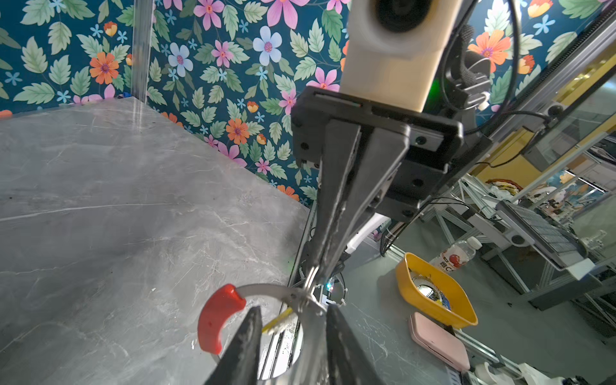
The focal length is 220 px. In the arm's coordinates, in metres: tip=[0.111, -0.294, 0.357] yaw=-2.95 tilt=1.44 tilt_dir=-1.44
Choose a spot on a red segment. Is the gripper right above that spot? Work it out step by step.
Red segment: at (217, 320)
Spot straight below the gripper: below the picture
Offset right in the picture ≈ -0.026 m
Offset up in the picture ≈ 0.019 m
Picture right, in the arm's axes = (cos(yaw), sin(yaw)) = (cos(-2.95), sin(-2.95)) = (-0.982, -0.190)
Picture up, in the arm's axes = (-sin(yaw), cos(yaw)) = (0.190, -0.982)
Move = offset right × picture right + offset up × picture up = -0.026 × (-0.982, -0.190) + 0.019 × (0.190, -0.982) = (0.029, -0.014) m
Target = tip + move = (0.111, -0.294) + (0.029, -0.014) = (0.140, -0.308) m
Distance to move = √(0.029² + (-0.014)²) = 0.032 m
Lined up (within 0.02 m)? 0.032 ≥ 0.02, so no
